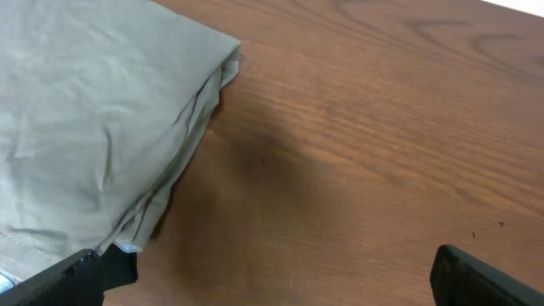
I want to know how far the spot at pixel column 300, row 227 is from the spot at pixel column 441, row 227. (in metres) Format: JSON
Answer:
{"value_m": 0.144}
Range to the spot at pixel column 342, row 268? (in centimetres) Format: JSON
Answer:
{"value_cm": 30.9}
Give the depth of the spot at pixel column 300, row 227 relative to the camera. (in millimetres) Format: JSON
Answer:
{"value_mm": 318}
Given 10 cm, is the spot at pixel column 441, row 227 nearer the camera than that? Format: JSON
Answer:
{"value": false}
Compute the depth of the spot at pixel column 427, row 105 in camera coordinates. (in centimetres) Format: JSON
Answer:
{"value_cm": 41.6}
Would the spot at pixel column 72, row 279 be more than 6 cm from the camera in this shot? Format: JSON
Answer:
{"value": true}
